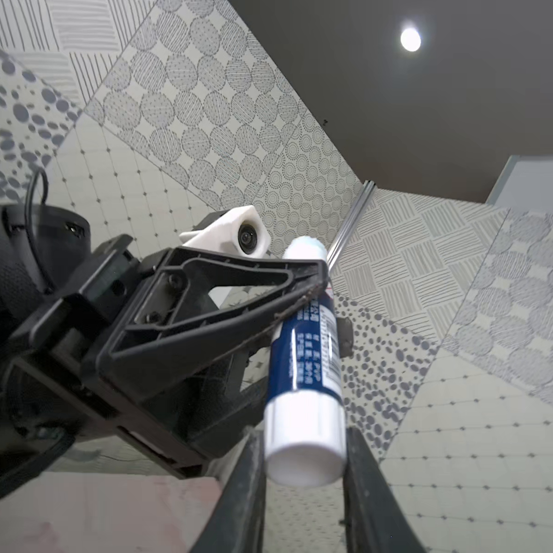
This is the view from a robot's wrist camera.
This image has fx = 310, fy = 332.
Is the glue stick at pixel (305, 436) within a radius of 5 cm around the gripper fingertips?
Yes.

